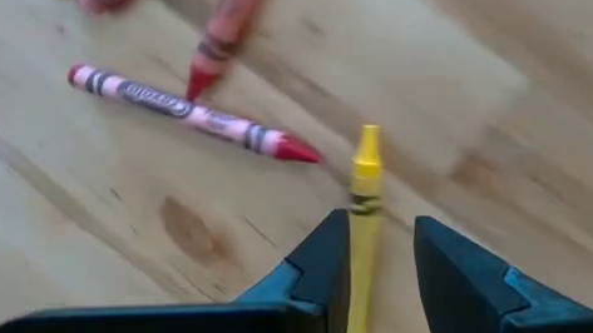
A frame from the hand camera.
Suppose an object were set at the exact midpoint of the pink crayon @ x=261, y=139 and the yellow crayon @ x=366, y=178. Would it show up right of the pink crayon @ x=261, y=139 in the image? Answer: yes
In a mirrored, selfie-style preview of this shot, which way from the yellow crayon @ x=366, y=178 is the pink crayon @ x=261, y=139: left or right? Answer: right
